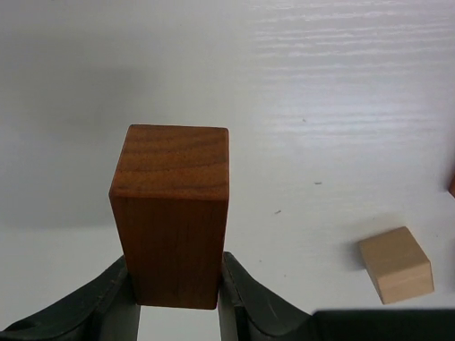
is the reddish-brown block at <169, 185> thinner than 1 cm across Nope
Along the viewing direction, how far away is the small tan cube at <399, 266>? 19.7 cm
